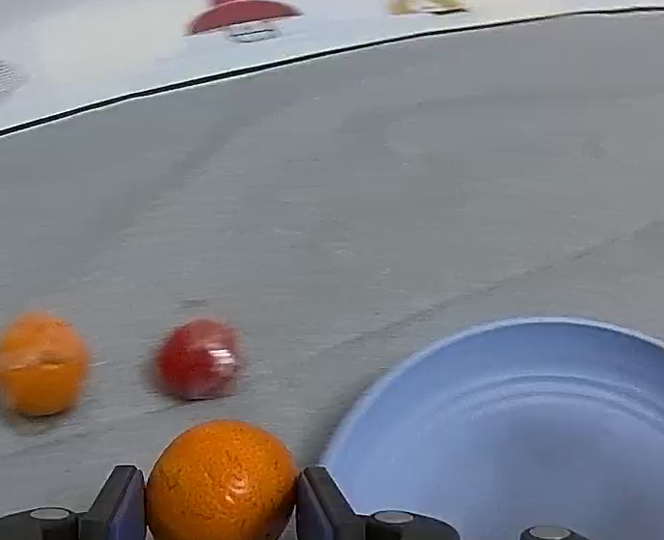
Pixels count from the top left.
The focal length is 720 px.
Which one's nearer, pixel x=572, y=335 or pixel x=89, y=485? pixel x=89, y=485
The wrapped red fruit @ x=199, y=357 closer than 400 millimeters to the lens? yep
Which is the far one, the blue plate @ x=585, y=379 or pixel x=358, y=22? pixel x=358, y=22
